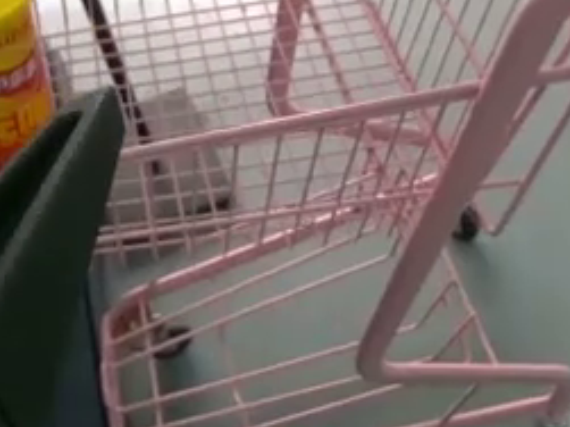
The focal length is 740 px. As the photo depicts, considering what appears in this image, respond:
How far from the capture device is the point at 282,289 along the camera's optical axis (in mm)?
1198

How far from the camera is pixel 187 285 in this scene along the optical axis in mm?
1182

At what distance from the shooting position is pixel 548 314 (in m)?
1.15

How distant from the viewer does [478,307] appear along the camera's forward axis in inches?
45.90

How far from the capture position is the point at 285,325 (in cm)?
116.5

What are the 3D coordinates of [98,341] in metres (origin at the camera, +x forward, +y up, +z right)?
(1.060, -0.171, -0.250)

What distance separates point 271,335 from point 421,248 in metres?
0.65

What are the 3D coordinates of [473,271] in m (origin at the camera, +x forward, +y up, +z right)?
(1.201, -0.093, 0.305)

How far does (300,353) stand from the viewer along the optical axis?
113.9 centimetres

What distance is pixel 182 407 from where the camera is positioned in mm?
1072

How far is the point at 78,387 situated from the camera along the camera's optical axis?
1031mm

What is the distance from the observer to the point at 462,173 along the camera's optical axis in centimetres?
47.1

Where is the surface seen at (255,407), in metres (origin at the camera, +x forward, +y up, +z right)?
(1.082, -0.269, -0.038)
